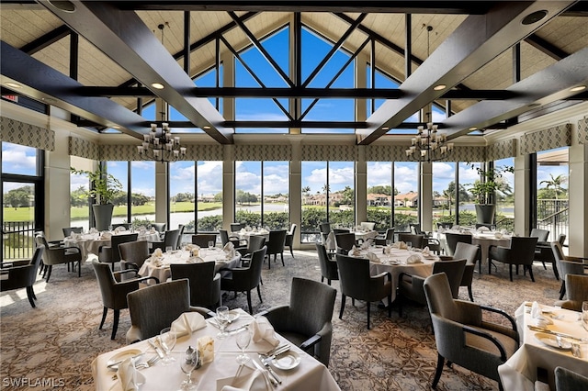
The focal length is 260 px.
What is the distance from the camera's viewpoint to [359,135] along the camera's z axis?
8211mm

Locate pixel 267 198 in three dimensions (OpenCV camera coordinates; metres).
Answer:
(-0.88, 0.11, 8.73)

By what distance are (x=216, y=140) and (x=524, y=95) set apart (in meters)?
7.20

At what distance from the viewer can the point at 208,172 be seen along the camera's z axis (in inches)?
339

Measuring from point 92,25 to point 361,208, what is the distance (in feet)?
25.3

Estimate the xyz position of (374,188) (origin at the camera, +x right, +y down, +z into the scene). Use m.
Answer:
(2.70, -0.23, 8.70)

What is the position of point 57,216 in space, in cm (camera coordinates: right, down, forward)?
(-629, 55, 689)

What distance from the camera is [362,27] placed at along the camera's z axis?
650 cm

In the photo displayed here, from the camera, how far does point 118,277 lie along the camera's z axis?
3.86m

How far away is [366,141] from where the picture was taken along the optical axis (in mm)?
7758

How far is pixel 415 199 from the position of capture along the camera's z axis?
8.69m

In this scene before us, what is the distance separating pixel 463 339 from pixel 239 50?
27.7ft

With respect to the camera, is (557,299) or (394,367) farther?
(557,299)

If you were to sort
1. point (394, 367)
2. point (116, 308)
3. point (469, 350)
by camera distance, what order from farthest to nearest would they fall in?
1. point (116, 308)
2. point (394, 367)
3. point (469, 350)

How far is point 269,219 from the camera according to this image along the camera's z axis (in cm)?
879

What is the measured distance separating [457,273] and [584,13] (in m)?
3.58

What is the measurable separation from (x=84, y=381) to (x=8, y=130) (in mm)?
5955

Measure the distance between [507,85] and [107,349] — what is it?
9.12 meters

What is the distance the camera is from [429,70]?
11.8 feet

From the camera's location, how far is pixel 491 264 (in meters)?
6.10

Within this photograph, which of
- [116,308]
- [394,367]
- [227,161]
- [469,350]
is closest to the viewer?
[469,350]

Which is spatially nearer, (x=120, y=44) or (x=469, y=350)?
(x=469, y=350)
